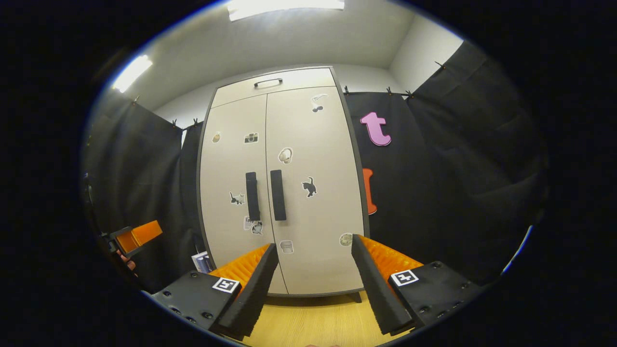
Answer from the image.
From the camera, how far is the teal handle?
I can't find the teal handle in this picture.
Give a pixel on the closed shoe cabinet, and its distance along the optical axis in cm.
(x=282, y=182), 42.8 cm
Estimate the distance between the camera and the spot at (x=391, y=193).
79.6 cm
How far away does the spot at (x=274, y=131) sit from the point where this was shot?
45.4 cm
